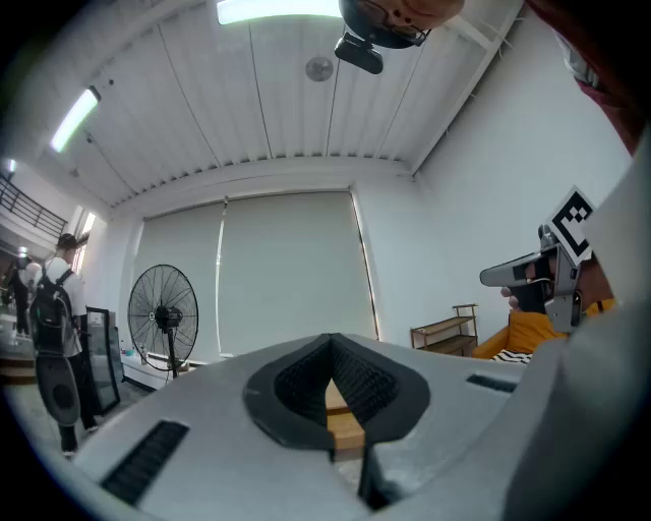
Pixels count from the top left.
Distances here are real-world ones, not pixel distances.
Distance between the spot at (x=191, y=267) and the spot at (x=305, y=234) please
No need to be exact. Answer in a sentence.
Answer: The 3D distance between the spot at (x=191, y=267) and the spot at (x=305, y=234) comes to 1.6 meters.
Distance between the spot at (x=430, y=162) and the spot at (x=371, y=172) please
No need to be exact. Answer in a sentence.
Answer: The 3D distance between the spot at (x=430, y=162) and the spot at (x=371, y=172) comes to 0.9 meters.
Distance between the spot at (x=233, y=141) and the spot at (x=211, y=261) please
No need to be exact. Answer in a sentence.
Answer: The 3D distance between the spot at (x=233, y=141) and the spot at (x=211, y=261) comes to 1.5 meters.
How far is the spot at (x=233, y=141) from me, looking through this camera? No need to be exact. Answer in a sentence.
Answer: Looking through the camera, the spot at (x=233, y=141) is about 1.3 meters away.
